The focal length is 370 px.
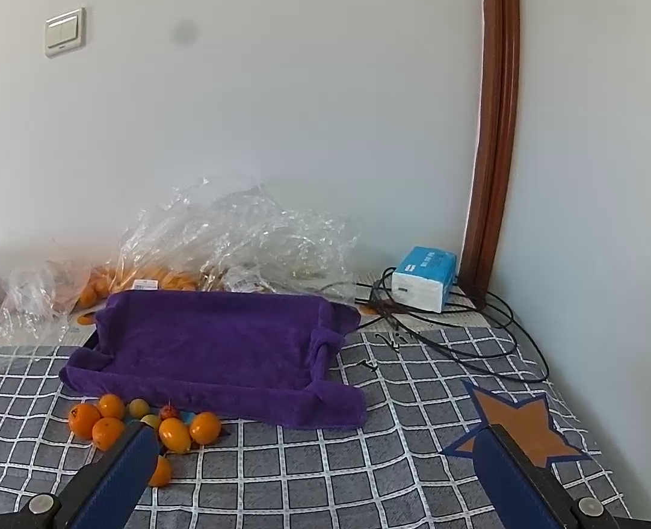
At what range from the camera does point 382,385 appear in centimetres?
42.1

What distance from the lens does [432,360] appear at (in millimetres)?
482

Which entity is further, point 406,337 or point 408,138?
point 408,138

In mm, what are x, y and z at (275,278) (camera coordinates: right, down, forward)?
(-82, 23, 604)

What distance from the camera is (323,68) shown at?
58.8 cm

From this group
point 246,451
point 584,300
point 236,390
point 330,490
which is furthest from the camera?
point 584,300

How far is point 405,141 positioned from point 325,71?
0.195 m

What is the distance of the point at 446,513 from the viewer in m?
0.265

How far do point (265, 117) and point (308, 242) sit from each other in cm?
23.5

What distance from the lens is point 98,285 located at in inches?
23.48

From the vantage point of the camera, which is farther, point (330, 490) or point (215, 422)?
point (215, 422)

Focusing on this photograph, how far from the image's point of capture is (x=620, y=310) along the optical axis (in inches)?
14.64

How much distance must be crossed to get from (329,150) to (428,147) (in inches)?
7.44

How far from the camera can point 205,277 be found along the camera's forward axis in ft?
2.009

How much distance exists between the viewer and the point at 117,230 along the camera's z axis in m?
0.642

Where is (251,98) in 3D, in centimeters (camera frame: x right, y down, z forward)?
(-12.5, -29.2, 59.3)

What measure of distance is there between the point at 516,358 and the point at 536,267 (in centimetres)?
17.6

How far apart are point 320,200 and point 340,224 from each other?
113 millimetres

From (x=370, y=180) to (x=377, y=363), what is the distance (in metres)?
0.359

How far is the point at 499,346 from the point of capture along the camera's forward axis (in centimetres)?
51.6

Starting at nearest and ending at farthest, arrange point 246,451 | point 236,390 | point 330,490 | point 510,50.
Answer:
point 330,490, point 246,451, point 236,390, point 510,50

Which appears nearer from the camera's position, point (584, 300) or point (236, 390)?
point (236, 390)

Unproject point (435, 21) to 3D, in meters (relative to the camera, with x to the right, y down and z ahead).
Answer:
(0.205, -0.462, 0.568)
